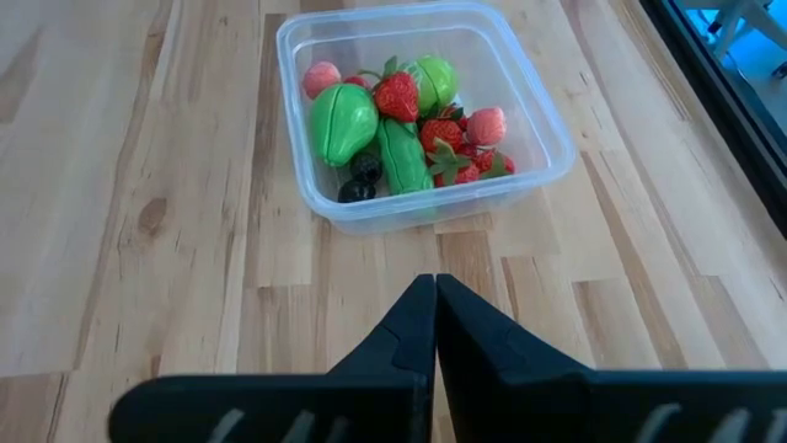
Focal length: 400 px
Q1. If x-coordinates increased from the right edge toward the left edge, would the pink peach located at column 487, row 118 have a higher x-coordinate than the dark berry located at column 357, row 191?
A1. No.

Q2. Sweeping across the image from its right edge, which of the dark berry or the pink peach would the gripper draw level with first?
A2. The pink peach.

